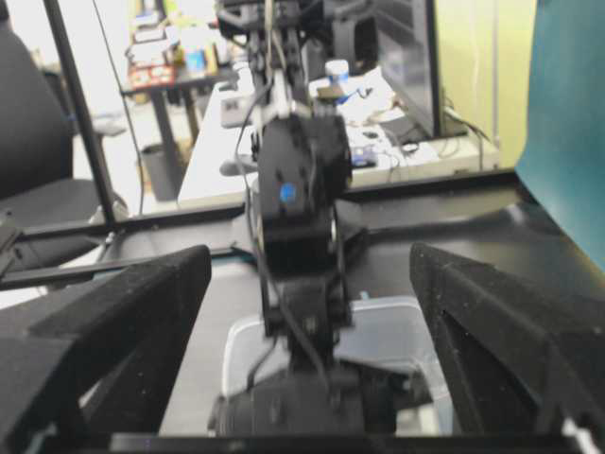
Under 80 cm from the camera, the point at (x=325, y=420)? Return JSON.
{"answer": true}
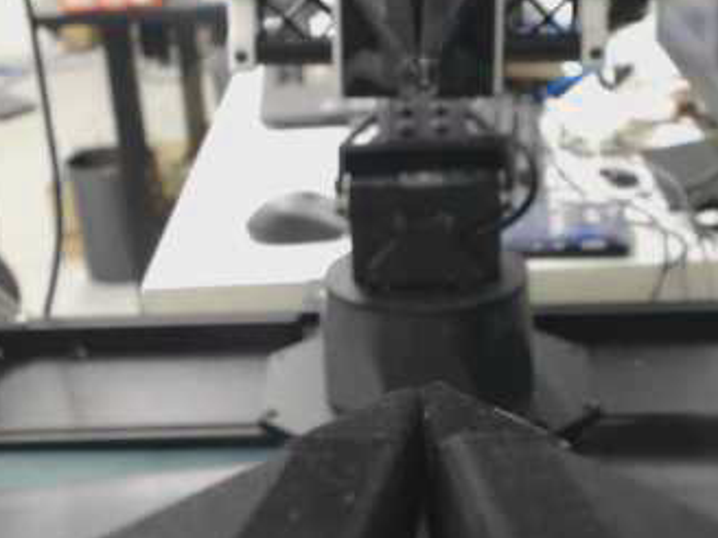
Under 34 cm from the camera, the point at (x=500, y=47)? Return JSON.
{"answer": false}
